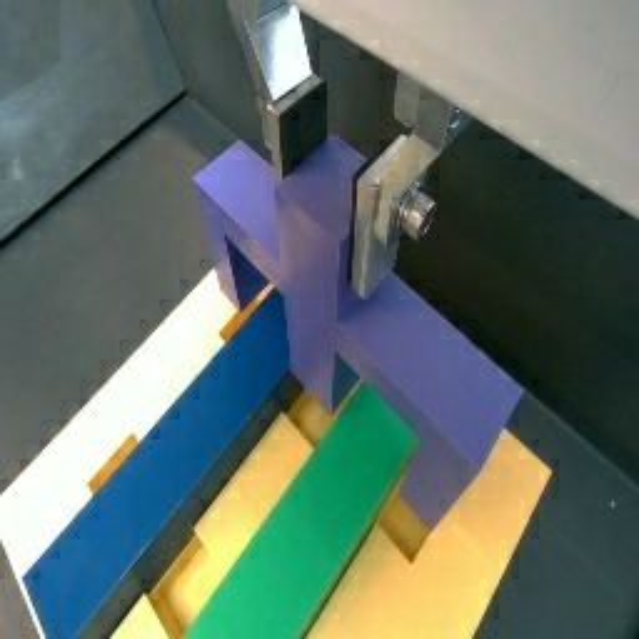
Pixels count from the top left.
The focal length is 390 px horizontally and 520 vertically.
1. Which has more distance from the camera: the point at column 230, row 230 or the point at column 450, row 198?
the point at column 450, row 198
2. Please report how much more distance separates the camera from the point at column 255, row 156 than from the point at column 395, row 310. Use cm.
4.3 cm
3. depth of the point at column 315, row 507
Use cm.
18.1 cm
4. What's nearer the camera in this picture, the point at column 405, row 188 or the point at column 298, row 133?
the point at column 405, row 188
